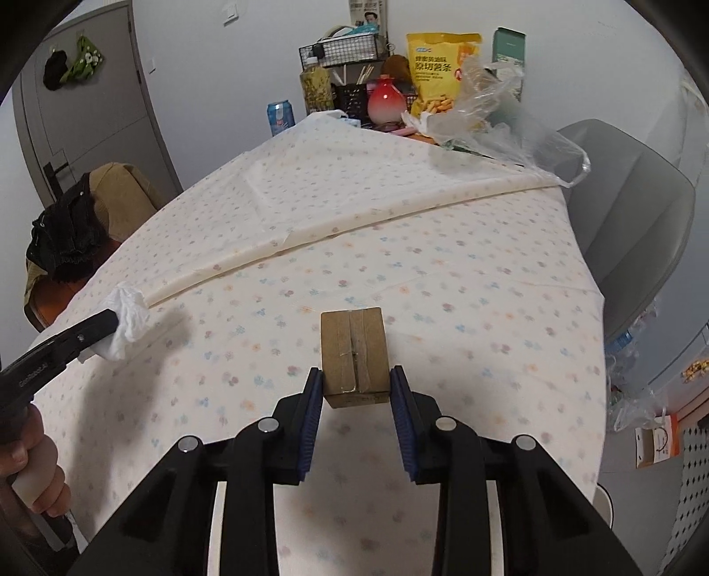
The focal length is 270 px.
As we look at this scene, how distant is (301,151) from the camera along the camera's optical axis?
1.357ft

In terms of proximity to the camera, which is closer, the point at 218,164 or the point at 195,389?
the point at 195,389

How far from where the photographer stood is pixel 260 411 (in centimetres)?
16.4

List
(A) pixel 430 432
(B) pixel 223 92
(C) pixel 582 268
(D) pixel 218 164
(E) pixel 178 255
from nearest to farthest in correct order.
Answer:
(A) pixel 430 432 < (C) pixel 582 268 < (E) pixel 178 255 < (B) pixel 223 92 < (D) pixel 218 164

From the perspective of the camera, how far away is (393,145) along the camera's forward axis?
0.413 meters

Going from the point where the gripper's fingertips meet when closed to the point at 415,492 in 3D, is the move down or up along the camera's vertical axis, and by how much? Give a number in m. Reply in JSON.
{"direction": "down", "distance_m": 0.069}

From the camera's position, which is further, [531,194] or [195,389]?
[531,194]

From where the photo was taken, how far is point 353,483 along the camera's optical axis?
0.131 metres

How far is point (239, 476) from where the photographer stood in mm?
52

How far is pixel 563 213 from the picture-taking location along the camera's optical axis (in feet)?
0.967

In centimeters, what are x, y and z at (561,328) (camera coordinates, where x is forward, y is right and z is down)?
(17.8, 17.2, 2.0)

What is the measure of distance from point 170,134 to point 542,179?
1.862 meters

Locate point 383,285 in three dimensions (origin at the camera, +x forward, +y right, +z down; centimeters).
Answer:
(22.7, 2.5, -1.6)

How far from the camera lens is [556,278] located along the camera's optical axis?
0.213 m

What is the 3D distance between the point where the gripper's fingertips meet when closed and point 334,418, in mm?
47

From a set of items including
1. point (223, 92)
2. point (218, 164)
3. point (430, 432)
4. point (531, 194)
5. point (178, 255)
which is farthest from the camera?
point (218, 164)

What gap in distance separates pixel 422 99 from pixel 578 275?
0.599m

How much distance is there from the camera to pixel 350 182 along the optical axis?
362 millimetres

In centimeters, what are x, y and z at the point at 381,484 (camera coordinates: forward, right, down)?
(12.9, 1.5, 10.2)

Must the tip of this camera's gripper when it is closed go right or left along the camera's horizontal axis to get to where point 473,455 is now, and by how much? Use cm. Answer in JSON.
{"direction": "right", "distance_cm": 3.1}

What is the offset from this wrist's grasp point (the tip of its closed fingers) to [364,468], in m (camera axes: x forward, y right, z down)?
(0.007, 0.004, 0.058)

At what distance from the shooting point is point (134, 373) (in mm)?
188

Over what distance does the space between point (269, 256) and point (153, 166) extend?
5.775 ft

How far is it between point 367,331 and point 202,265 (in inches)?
7.85

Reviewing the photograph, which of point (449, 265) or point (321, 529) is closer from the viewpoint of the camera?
point (321, 529)

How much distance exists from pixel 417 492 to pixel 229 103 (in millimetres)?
1457
